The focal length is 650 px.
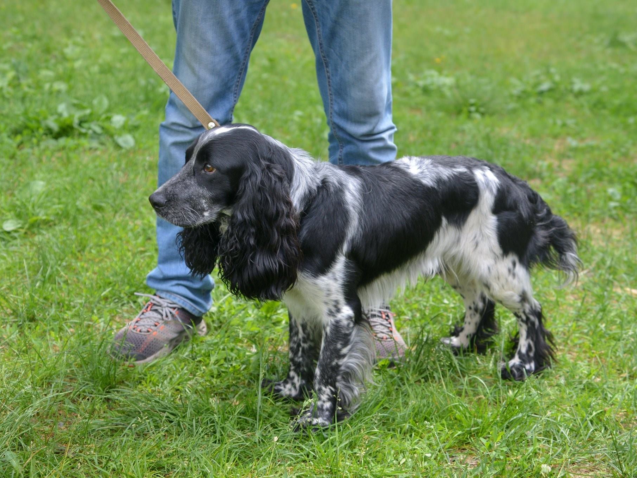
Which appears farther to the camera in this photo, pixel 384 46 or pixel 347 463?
pixel 384 46

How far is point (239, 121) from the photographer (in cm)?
626

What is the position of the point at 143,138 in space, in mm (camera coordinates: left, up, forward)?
(1502, 858, 5583)

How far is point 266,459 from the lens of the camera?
245 centimetres

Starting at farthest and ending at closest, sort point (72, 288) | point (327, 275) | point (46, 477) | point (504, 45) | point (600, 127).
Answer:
point (504, 45)
point (600, 127)
point (72, 288)
point (327, 275)
point (46, 477)

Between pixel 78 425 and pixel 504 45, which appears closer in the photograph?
pixel 78 425

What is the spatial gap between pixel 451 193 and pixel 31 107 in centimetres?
436

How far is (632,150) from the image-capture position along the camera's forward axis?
21.7 feet

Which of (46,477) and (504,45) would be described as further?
(504,45)

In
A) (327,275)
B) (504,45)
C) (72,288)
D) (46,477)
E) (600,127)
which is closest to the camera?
(46,477)

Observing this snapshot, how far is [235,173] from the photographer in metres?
2.44

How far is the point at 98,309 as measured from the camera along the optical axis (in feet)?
11.4

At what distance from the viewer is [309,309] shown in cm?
280

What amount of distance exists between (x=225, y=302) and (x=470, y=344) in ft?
4.31

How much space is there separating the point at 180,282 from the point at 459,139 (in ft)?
12.7

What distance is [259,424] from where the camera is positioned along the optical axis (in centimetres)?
267

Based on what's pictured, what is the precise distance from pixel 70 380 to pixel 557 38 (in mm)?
11805

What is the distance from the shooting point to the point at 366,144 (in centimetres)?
318

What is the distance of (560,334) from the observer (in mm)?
3538

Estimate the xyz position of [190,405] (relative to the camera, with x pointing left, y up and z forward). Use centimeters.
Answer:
(52, -68, 266)

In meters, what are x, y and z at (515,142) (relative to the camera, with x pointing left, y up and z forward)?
(-1.94, 0.95, 6.49)

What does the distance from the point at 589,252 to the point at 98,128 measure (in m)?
4.01

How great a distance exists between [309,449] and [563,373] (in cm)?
141
